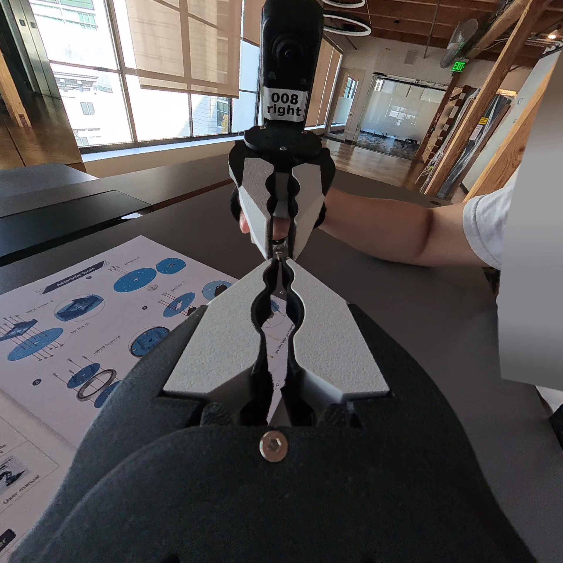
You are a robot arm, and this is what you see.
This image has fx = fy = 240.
Query: Tell me the distance from the camera to the printed sheet at column 91, row 320.
[a] 38.0 cm [b] 62.9 cm [c] 104.1 cm [d] 22.9 cm
Result: [d]
Query: How far away from the viewer does the dark worktop at column 396, row 304 sit?
[a] 18.9 cm [b] 33.0 cm
Result: [b]
Query: From where this photo was taken, how far away is the bare forearm at column 396, row 231?
[a] 37.1 cm [b] 17.6 cm [c] 8.3 cm
Result: [a]
Query: Depth reading at pixel column 427, row 380?
[a] 3.2 cm [b] 6.7 cm
Result: [b]
Query: How far is pixel column 312, row 357 from where the picture was taken?
[a] 13.2 cm [b] 7.4 cm [c] 2.3 cm [d] 4.2 cm
Result: [b]
